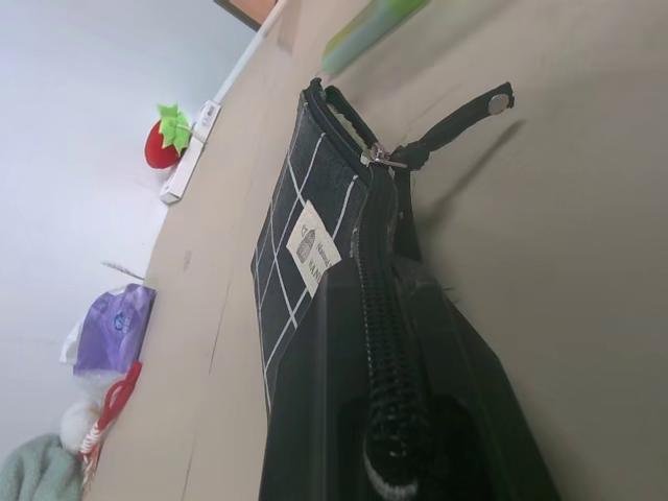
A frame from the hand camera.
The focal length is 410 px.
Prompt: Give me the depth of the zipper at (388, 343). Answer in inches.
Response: 2.4 in

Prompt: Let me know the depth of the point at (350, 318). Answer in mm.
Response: 68 mm

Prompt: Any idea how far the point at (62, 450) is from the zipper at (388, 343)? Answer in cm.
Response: 57.1 cm

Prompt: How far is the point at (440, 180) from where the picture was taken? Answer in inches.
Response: 6.1 in

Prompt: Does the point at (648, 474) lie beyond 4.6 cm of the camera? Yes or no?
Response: yes

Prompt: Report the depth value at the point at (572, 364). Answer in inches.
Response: 3.6 in

